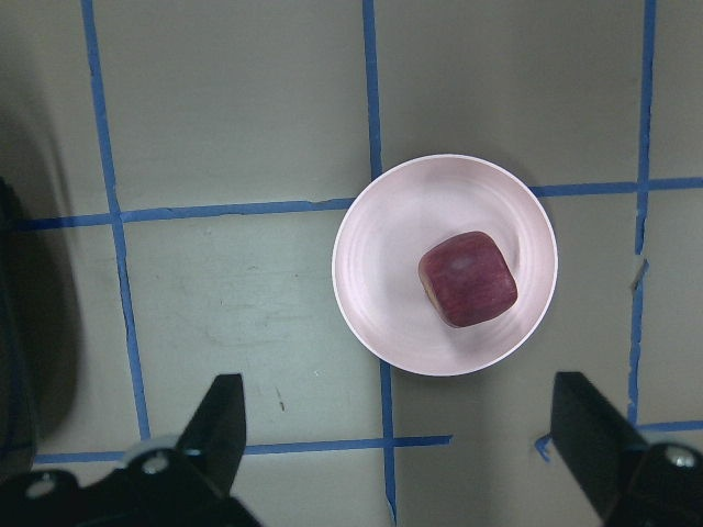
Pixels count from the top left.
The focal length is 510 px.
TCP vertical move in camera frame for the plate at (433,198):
up
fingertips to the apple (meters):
0.247
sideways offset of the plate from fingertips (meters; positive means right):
0.046
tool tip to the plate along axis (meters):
0.312
